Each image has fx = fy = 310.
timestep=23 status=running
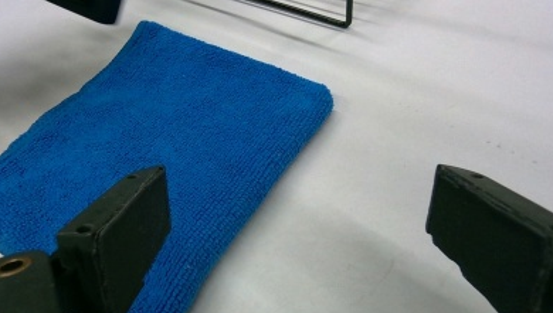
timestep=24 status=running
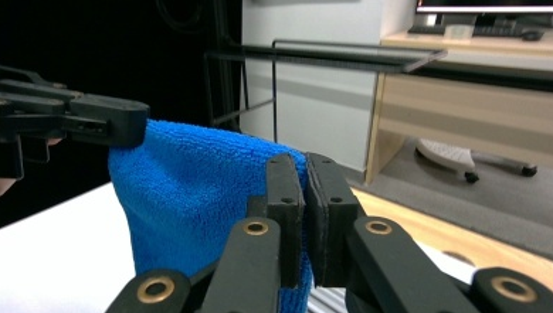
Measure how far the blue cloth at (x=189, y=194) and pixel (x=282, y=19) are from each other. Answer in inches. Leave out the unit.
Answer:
63.2
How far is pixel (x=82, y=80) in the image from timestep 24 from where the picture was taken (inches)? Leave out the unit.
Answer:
50.2
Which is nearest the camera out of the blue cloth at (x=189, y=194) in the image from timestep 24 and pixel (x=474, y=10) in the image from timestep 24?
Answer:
blue cloth at (x=189, y=194) in the image from timestep 24
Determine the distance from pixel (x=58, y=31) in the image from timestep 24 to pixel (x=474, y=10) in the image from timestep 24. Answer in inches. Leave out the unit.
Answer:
70.1
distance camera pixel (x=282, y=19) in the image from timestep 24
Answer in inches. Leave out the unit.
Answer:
62.7
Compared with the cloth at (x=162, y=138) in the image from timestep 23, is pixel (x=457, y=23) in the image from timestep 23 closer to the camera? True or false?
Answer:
false
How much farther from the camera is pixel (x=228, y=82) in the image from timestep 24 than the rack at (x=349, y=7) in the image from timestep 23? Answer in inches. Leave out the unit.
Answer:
54.1
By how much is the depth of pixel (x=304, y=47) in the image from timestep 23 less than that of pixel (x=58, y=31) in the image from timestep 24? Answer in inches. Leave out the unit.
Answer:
36.9
